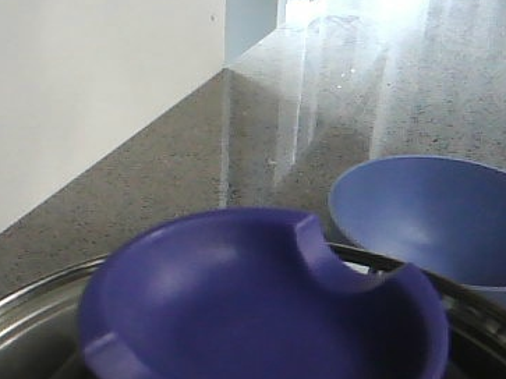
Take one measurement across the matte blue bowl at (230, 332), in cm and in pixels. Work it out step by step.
Real size ≈ 6.2 cm
Edges: (81, 333), (448, 333)
Size in the image = 448 - 81 = 367 px
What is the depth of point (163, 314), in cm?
13.0
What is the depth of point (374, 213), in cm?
47.0
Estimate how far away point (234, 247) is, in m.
0.14
